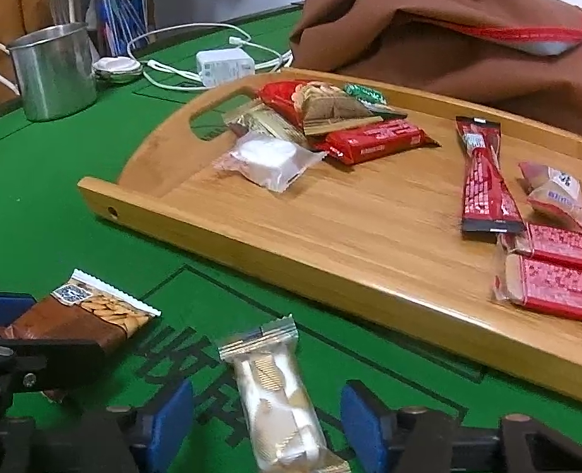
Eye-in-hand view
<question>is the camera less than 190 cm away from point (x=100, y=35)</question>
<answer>Yes</answer>
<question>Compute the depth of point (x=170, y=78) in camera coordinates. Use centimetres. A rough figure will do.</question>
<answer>Around 52 cm</answer>
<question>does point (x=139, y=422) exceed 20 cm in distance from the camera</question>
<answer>No</answer>
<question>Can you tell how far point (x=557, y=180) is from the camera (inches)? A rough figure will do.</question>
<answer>Around 10 in</answer>
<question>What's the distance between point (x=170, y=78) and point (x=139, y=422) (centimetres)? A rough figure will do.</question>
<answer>Around 50 cm</answer>
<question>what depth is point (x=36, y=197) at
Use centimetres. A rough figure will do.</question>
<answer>Around 32 cm</answer>
